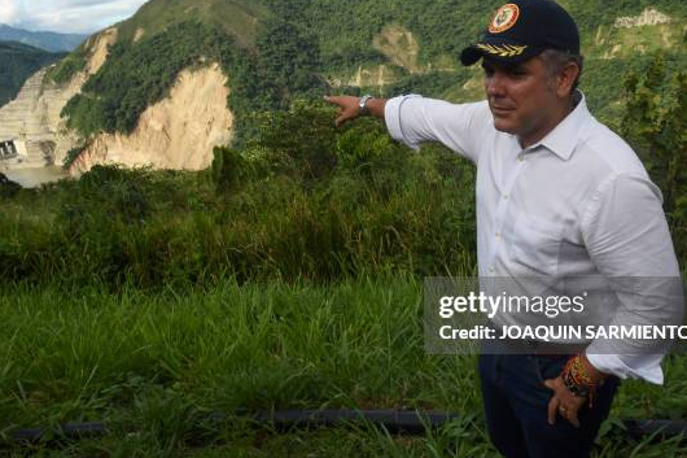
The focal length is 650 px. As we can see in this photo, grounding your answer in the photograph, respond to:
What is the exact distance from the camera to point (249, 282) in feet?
15.5

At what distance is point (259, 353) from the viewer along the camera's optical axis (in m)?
3.50

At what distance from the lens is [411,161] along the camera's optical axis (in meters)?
8.06

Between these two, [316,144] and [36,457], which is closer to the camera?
[36,457]

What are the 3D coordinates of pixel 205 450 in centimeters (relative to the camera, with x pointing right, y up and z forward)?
(-61, -99, 293)

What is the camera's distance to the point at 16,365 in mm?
3586

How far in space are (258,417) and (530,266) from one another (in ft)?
6.00

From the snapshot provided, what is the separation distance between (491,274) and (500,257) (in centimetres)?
9

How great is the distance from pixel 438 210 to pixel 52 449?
310cm

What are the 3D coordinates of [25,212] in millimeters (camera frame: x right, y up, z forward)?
(-4778, 253, 9895)

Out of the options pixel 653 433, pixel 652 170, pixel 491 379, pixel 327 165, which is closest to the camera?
pixel 491 379

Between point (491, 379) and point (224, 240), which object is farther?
point (224, 240)

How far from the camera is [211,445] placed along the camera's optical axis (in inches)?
117

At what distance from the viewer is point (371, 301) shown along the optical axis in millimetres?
3993

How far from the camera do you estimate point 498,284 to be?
6.14 feet

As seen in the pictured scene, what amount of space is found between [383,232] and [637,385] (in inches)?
97.3

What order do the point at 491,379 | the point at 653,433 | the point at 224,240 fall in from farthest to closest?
the point at 224,240 → the point at 653,433 → the point at 491,379

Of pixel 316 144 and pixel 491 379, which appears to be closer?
pixel 491 379

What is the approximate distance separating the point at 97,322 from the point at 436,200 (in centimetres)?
270

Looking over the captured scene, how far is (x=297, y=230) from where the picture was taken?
5.32m

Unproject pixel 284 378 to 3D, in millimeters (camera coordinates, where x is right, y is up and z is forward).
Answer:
(-287, -726, 3194)

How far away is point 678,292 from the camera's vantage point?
1581mm

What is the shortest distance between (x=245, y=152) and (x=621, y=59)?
2574 inches
